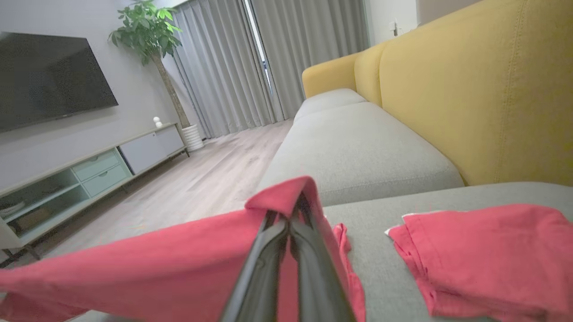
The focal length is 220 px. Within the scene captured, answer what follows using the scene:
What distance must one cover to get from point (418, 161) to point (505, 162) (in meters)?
0.166

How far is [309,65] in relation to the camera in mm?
3285

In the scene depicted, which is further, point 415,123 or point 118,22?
point 118,22

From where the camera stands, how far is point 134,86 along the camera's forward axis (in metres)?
2.752

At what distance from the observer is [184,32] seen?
335.2 centimetres

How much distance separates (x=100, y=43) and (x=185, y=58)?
4.222 feet

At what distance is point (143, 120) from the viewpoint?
279.4cm

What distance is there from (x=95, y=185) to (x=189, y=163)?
1.011 metres

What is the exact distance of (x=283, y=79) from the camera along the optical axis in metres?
3.435

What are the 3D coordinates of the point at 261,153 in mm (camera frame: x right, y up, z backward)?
(-262, 267, -2280)

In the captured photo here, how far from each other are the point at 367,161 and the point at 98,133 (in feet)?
9.098

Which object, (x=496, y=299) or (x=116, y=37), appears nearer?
(x=496, y=299)

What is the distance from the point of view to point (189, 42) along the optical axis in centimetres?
340.7

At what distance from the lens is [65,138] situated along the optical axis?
1954 mm

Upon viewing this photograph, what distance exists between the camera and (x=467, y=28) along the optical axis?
47.5 cm

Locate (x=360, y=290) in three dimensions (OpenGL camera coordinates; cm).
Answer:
(8.1, -12.4, -24.3)

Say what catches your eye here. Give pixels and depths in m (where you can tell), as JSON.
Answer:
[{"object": "yellow backrest", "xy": [475, 90], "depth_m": 0.461}, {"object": "garment", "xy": [188, 260]}, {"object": "TV stand", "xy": [89, 170], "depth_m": 1.816}, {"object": "potted plant", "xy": [151, 31], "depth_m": 2.704}]

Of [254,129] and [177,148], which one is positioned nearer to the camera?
[177,148]
